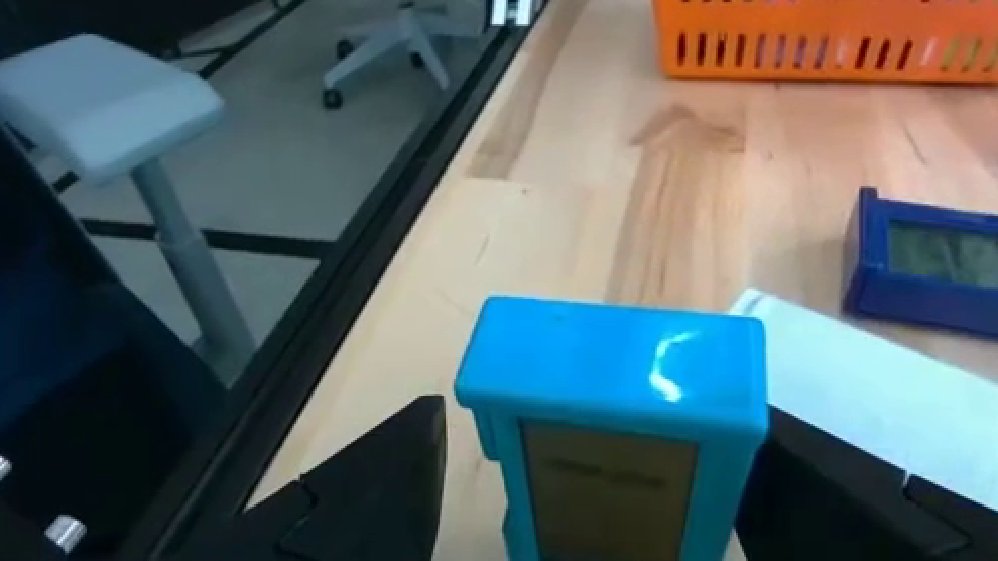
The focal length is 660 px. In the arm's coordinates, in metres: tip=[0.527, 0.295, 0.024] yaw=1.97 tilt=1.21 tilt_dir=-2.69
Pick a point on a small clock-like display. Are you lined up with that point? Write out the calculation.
Small clock-like display: pixel (609, 481)
Where the gripper would land if it went straight down: (606, 521)
Offset right in the picture ≈ 0.001 m
Offset up in the picture ≈ -0.020 m, after correcting for the viewing angle (in raw pixels, the point is above the landing spot)
Picture right, in the arm's axes = (cos(yaw), sin(yaw)) = (cos(1.97), sin(1.97)) = (-0.389, 0.921)
Picture up, in the arm's axes = (-sin(yaw), cos(yaw)) = (-0.921, -0.389)
Move = offset right × picture right + offset up × picture up = 0.001 × (-0.389, 0.921) + (-0.020) × (-0.921, -0.389) = (0.018, 0.009) m
Goal = tip + move = (0.527, 0.295) + (0.018, 0.009) = (0.545, 0.304) m
Distance to move = √(0.018² + 0.009²) = 0.02012 m
Lined up (within 0.02 m)? 0.02012 ≥ 0.02, so no
